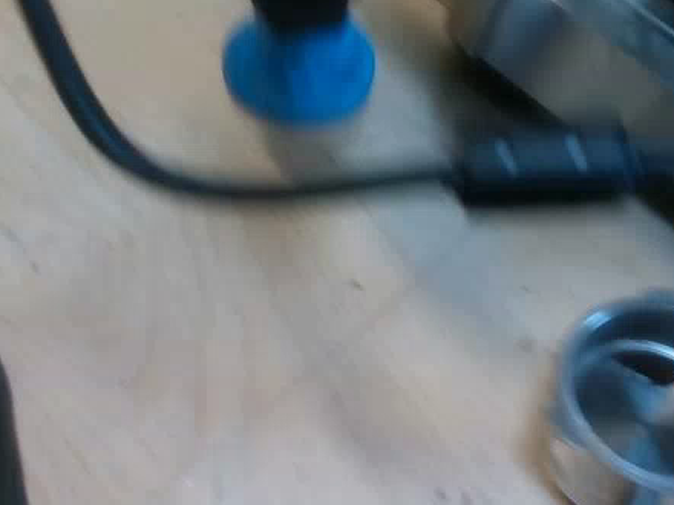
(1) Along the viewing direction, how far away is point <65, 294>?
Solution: about 11.7 inches
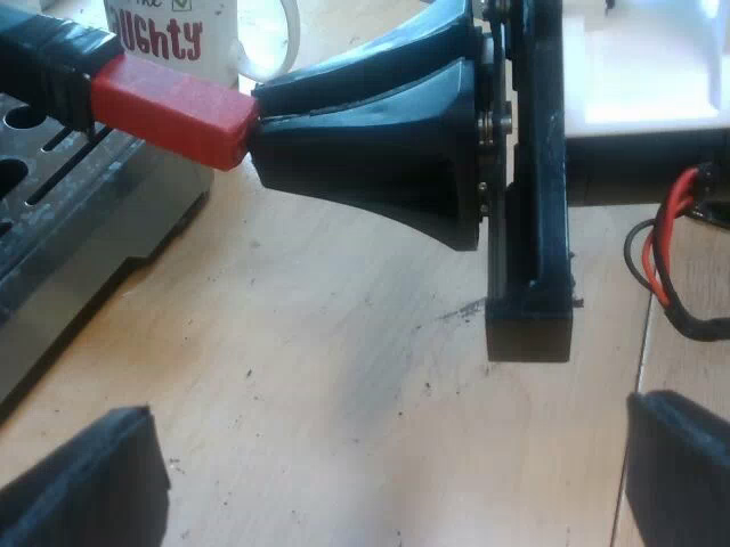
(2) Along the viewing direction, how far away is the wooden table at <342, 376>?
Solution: about 13.0 inches
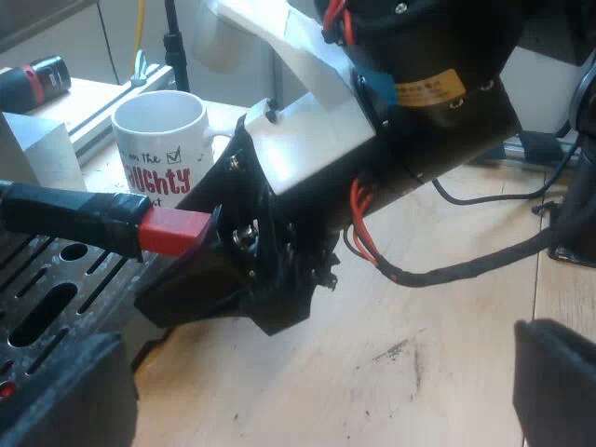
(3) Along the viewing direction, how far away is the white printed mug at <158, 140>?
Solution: about 18.3 inches
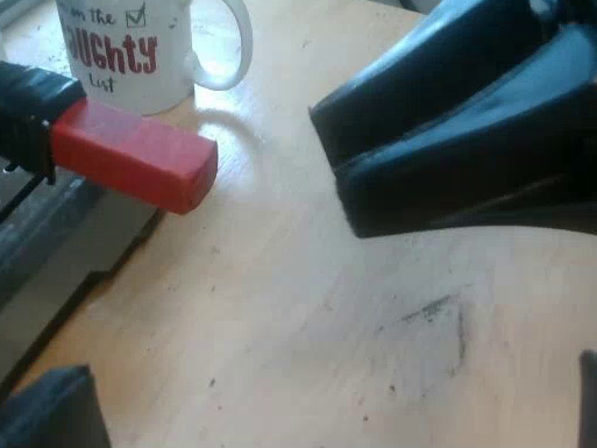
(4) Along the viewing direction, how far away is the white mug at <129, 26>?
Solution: about 16.8 inches
